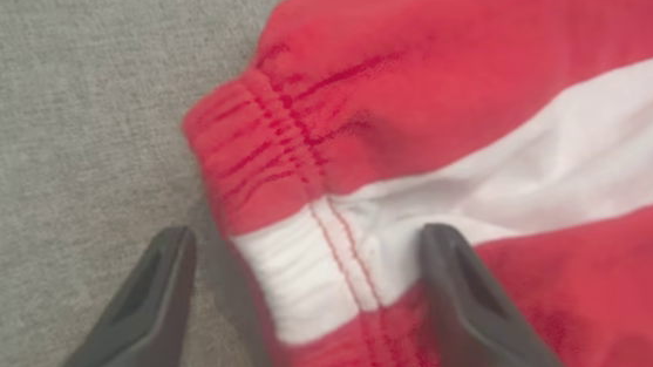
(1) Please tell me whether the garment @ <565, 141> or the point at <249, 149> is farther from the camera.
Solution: The garment @ <565, 141>.
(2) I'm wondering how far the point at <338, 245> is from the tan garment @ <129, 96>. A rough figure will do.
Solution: I can't spot any tan garment.
